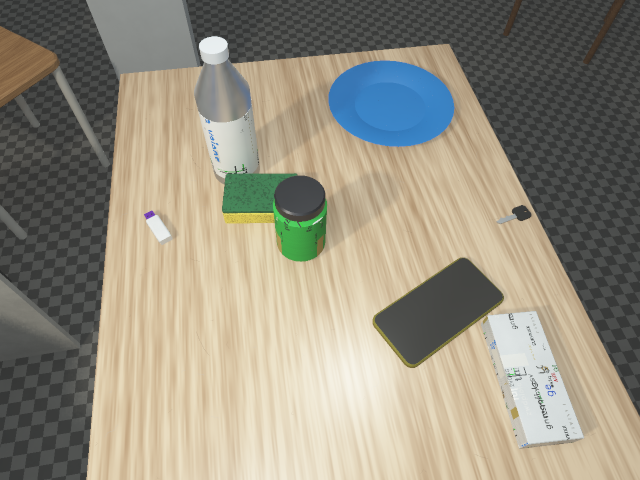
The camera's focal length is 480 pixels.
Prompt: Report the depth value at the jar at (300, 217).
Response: The depth is 20.1 in.

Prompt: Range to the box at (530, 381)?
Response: It's about 19.3 in away.

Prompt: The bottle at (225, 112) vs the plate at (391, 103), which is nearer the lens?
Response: The bottle, it seems.

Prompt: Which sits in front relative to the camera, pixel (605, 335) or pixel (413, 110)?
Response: Pretty sure it's pixel (413, 110).

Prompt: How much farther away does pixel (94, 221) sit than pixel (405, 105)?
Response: It's 35.1 in deeper.

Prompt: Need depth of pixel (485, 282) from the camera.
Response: That's 22.6 in.

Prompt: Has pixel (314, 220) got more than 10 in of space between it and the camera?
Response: yep

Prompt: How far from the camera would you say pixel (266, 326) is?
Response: The depth is 21.5 in.

